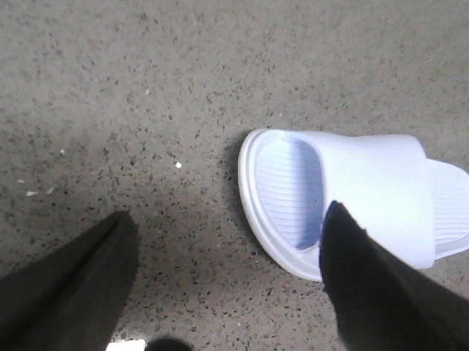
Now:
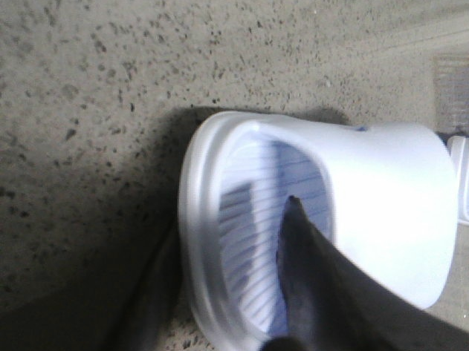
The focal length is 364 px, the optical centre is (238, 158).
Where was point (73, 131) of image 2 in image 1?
[198, 134]
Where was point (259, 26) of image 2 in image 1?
[297, 89]
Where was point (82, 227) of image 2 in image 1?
[200, 175]
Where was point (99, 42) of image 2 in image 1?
[210, 98]
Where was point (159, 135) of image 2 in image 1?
[237, 140]
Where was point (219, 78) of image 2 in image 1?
[271, 115]
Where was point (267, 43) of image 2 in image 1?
[302, 97]
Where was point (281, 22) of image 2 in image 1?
[312, 86]
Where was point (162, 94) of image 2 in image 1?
[238, 121]
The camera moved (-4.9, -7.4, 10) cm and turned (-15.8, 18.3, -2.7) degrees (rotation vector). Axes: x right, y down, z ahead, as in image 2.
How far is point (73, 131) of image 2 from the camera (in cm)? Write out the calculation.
Same point in image 1: (198, 134)
Lens distortion: small
With the camera's turn undone = (198, 134) rotated by (15.8, -18.3, 2.7) degrees = (68, 15)
Disparity in y = 15 - 131 = -116 px
Pixels from centre = 15 - 158 = -143 px
Depth = (focal length * move down - pixels from centre * move ahead) / disparity = (364 * (-7.4) - (-143) * 10) / (-116) = (-2693.6 - (-1430)) / (-116) = -1263.6 / (-116) = 10.9 cm
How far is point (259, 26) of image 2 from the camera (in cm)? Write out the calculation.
Same point in image 1: (297, 89)
Lens distortion: small
With the camera's turn undone = (297, 89) rotated by (15.8, -18.3, 2.7) degrees = (185, -24)
Disparity in x = 185 - 259 = -74 px
Pixels from centre = 185 - 238 = -53 px
Depth = (focal length * move right - pixels from centre * move ahead) / disparity = (364 * (-4.9) - (-53) * 10) / (-74) = (-1783.6 - (-530)) / (-74) = -1253.6 / (-74) = 16.9 cm
